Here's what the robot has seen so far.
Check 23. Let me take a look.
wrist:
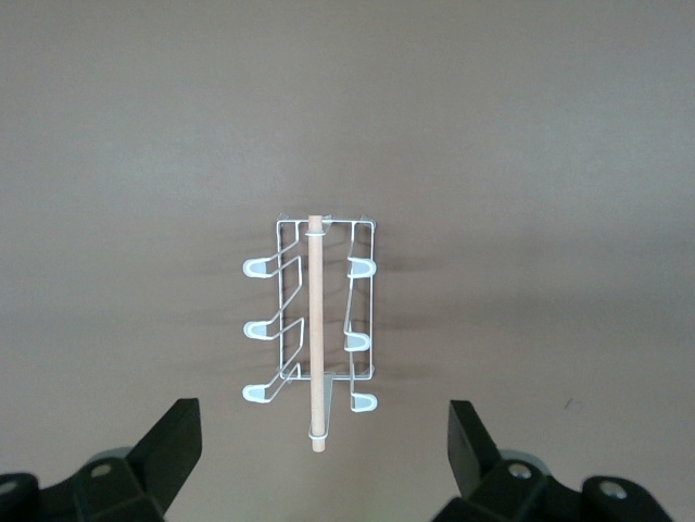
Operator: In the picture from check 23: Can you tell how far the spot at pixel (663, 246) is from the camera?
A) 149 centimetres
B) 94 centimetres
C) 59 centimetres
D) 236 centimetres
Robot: C)
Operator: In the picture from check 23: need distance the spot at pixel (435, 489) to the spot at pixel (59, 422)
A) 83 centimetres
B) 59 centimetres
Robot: B)
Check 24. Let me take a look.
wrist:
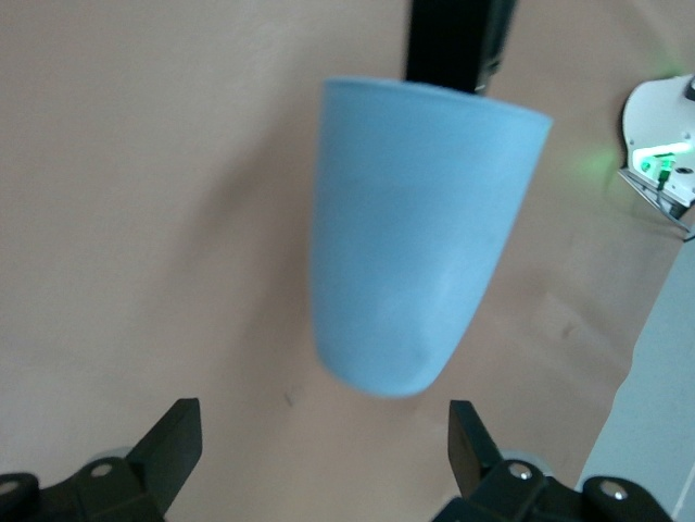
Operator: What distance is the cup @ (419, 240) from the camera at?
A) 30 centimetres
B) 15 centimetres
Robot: B)
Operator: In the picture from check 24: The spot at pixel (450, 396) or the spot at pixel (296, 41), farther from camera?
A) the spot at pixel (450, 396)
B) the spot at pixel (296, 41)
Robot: A)
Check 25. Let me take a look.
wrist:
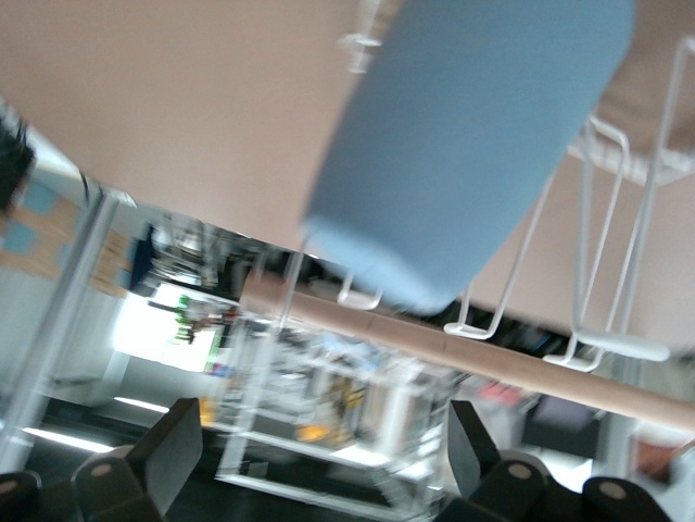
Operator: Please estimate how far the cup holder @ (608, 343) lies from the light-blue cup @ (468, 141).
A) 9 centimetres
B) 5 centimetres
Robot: A)
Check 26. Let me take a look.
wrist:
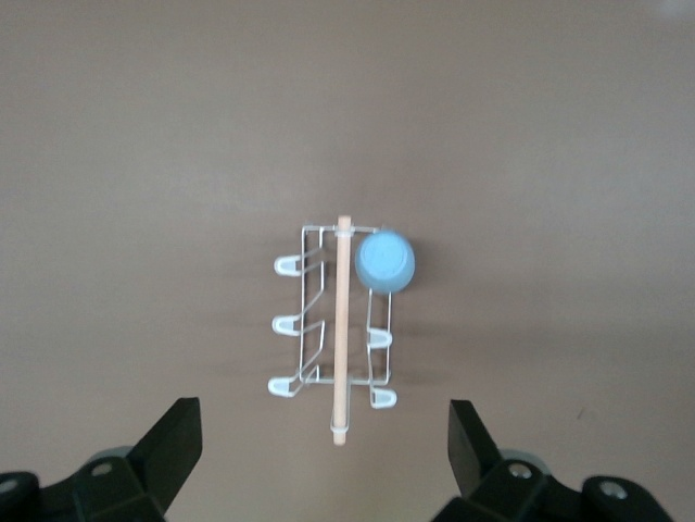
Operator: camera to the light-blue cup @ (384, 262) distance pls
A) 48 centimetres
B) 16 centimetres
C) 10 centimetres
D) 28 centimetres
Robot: A)
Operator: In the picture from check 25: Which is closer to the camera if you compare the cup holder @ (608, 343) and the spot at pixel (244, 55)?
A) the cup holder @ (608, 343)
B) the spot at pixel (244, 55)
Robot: A)
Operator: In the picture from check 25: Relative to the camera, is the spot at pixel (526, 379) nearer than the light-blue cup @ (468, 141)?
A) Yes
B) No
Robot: B)
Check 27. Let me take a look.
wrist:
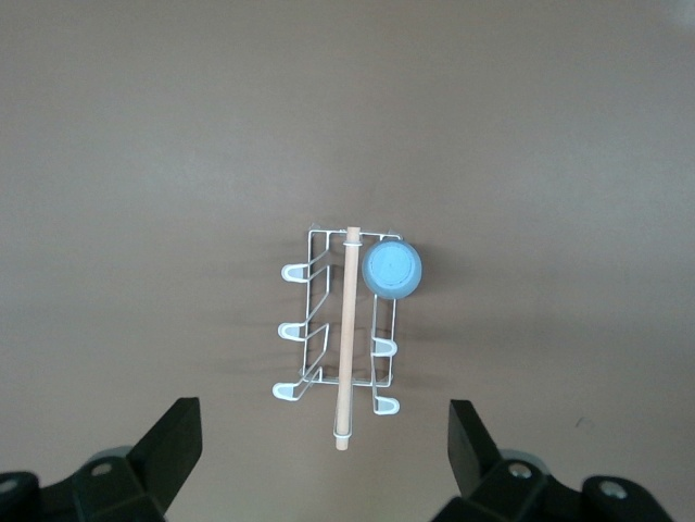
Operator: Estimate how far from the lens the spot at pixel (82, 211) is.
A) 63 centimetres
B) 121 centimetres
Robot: A)
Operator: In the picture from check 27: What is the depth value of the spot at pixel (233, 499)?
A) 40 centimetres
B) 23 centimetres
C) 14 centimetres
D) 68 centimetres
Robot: D)
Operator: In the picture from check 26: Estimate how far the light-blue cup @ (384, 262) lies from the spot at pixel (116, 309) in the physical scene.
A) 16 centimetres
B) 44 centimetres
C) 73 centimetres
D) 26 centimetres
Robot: B)
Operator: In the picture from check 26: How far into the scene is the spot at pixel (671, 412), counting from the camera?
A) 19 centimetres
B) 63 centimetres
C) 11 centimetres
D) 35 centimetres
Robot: B)
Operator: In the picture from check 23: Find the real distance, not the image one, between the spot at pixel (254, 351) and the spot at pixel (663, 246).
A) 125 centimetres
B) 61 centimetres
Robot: B)
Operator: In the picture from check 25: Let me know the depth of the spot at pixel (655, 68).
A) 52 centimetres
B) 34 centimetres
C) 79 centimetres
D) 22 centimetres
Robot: D)
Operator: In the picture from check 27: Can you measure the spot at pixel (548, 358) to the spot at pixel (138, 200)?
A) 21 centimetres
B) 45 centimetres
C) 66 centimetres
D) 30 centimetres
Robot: C)
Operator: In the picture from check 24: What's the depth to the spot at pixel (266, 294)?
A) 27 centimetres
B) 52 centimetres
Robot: B)
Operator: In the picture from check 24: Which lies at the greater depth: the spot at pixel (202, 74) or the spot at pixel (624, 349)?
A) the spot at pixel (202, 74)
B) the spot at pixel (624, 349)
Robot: B)
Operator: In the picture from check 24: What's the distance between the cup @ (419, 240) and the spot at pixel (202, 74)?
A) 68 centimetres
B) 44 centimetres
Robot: B)
